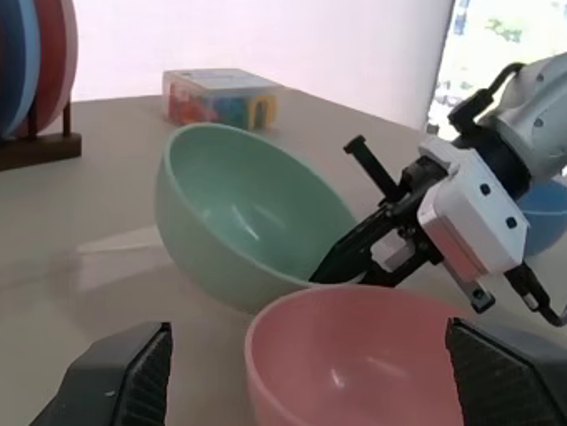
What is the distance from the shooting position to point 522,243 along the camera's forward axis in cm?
33.2

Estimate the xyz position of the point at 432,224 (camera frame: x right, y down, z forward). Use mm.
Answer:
(75, 7, 335)

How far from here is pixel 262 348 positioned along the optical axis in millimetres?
292

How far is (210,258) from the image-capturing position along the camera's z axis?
0.347m

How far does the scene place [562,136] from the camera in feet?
1.224

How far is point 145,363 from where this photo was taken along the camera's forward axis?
0.082 m

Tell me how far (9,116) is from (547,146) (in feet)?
1.493

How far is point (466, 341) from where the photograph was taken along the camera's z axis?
97 millimetres

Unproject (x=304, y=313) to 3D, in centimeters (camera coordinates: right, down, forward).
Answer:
(1.0, 5.0, 32.5)

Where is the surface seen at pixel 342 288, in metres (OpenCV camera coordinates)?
(0.030, 0.039, 0.337)

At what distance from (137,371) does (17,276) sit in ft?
1.256

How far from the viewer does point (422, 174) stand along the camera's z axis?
0.372m

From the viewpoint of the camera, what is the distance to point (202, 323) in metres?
0.392

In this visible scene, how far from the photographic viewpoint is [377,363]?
341mm

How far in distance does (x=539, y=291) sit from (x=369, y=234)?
100mm
